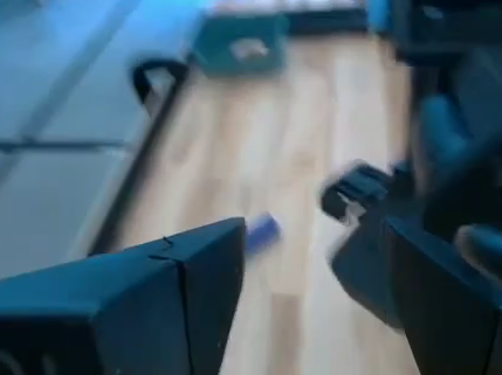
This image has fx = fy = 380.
**Question:** Gripper needs to go left or right to reach the blue block seen at (261, 229)?
**Answer:** left

**Question:** Along the approach direction, how far is the blue block seen at (261, 229) past the fingertips? Report lengths in mm.
**Answer:** approximately 266 mm

